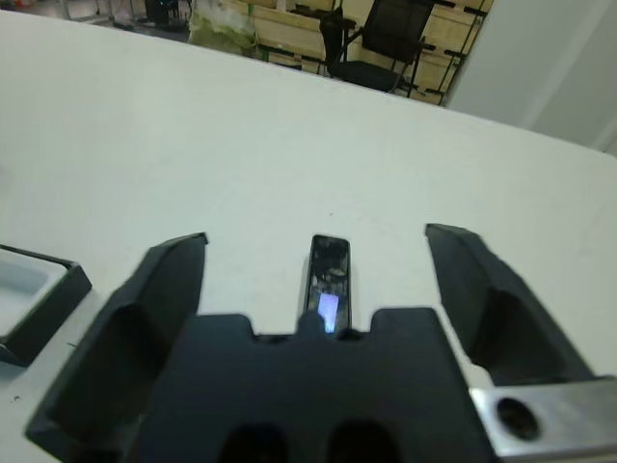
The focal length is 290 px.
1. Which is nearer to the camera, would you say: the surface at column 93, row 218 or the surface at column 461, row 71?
the surface at column 93, row 218
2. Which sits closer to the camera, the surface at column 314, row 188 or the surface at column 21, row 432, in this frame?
the surface at column 21, row 432
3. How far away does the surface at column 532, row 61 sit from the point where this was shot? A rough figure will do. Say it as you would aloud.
one hundred ninety-seven centimetres
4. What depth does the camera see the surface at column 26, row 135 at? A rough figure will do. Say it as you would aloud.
twenty-five centimetres
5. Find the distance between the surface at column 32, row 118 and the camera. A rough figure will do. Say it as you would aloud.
twenty-eight centimetres
